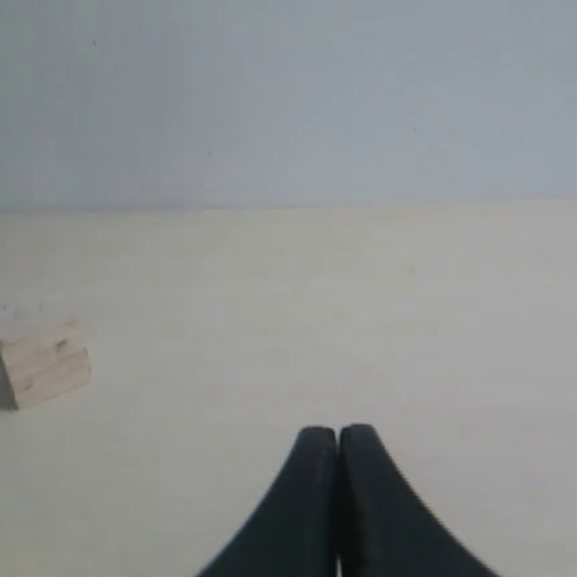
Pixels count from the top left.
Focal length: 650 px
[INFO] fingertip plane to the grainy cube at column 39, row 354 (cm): 28
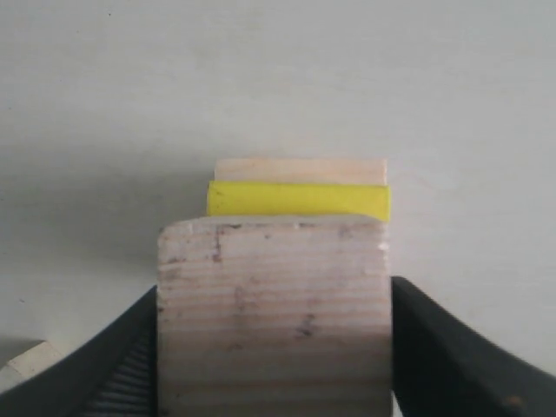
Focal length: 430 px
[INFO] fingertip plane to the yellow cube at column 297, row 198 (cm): 3
